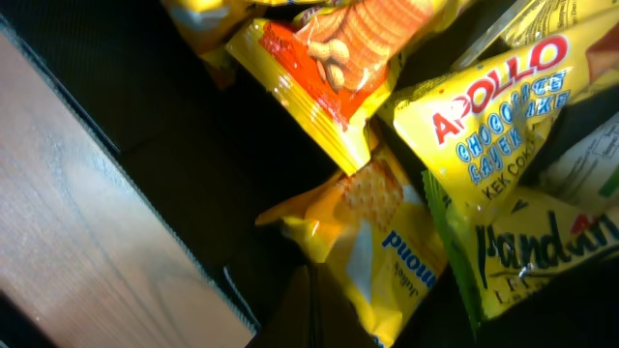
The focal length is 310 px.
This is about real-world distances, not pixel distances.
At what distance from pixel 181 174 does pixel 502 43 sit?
0.393 ft

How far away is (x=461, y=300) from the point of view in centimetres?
11.9

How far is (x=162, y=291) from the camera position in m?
0.211

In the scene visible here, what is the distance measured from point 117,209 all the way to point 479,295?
0.643 feet

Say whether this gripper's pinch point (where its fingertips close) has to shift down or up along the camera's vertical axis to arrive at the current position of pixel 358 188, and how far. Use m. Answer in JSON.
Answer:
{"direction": "up", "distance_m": 0.029}

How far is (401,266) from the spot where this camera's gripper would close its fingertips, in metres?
0.037

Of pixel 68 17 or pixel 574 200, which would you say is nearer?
pixel 68 17

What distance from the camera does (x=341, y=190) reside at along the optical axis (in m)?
0.109

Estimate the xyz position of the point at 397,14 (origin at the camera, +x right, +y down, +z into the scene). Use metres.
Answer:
(0.023, -0.040, 0.079)

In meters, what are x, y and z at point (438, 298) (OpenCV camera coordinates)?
(0.052, 0.049, 0.123)

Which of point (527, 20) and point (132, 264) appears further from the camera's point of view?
point (132, 264)

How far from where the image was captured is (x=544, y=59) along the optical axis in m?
0.081

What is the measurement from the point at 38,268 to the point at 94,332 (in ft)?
0.217

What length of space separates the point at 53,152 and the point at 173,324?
0.138 m

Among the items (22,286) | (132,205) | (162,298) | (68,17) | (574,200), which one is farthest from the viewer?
(22,286)

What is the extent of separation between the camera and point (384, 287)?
10.7cm

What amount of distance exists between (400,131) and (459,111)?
0.019 m

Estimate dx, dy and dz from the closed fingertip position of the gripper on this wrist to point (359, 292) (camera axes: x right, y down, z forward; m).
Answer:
(0.018, 0.005, 0.010)

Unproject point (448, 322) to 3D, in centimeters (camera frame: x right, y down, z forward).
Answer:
(5.3, 5.6, 11.7)

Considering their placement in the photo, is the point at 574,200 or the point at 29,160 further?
the point at 29,160

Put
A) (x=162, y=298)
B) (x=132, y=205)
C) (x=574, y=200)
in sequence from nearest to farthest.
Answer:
1. (x=574, y=200)
2. (x=132, y=205)
3. (x=162, y=298)

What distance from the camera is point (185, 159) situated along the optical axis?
3.68 inches

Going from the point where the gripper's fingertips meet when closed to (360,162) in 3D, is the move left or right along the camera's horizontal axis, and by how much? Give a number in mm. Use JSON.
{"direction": "right", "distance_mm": 18}

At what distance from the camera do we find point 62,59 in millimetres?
75

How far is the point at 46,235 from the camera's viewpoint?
0.217 metres

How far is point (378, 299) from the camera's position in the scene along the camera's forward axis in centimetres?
10.6

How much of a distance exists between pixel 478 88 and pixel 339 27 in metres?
0.042
